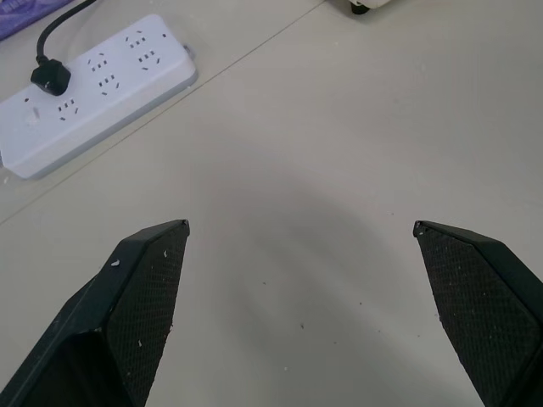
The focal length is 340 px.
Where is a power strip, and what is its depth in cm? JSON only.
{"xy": [94, 89], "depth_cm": 29.1}
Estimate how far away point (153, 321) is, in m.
0.07
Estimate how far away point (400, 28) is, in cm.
27.6
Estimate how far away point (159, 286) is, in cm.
7.8
